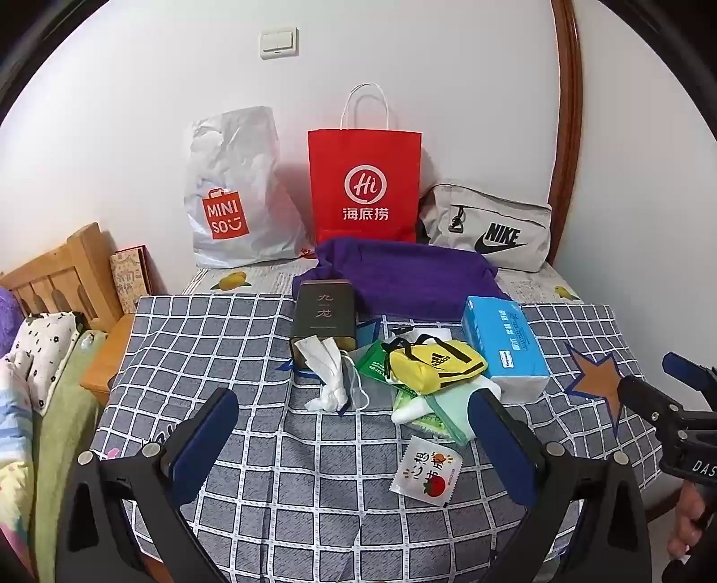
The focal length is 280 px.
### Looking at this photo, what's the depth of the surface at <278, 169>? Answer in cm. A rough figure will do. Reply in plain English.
The camera sees the surface at <278, 169> at a depth of 59 cm.

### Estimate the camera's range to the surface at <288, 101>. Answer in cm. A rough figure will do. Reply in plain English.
The depth of the surface at <288, 101> is 49 cm.

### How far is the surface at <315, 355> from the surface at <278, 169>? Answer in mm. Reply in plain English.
The distance separating the surface at <315, 355> and the surface at <278, 169> is roughly 510 mm.

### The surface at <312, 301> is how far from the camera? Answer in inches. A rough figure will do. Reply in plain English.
The surface at <312, 301> is at a depth of 14 in.

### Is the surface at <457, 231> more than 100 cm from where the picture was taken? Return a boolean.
False

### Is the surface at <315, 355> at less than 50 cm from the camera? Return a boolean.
True

